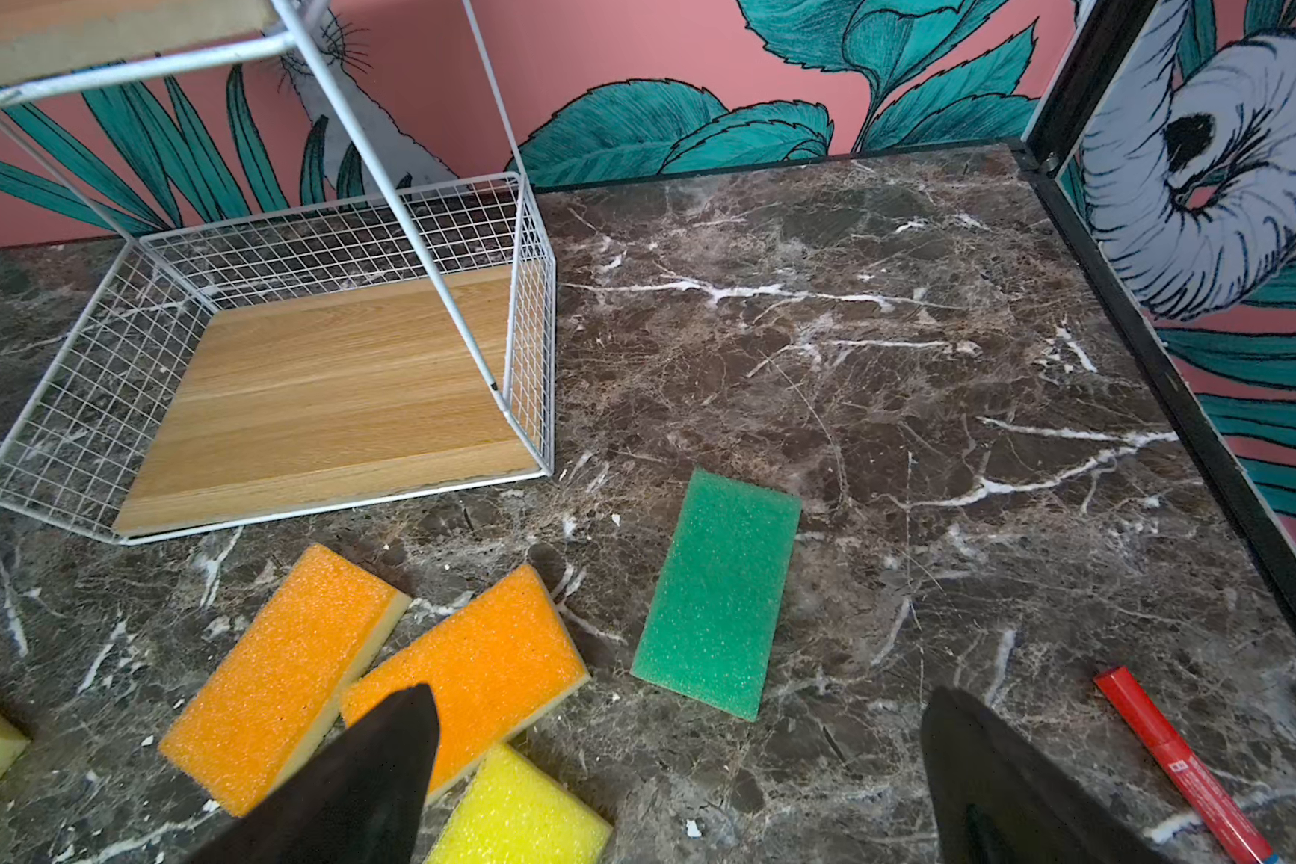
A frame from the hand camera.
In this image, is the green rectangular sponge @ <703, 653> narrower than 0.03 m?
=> No
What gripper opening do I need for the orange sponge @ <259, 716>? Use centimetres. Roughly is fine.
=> It measures about 7 cm.
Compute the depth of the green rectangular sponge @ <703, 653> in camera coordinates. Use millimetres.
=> 267 mm or so.
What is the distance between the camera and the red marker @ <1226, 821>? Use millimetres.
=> Looks like 219 mm.
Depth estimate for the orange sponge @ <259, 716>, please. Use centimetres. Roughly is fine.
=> 27 cm, roughly.
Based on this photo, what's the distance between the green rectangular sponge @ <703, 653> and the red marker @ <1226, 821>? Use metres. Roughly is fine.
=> 0.24 m
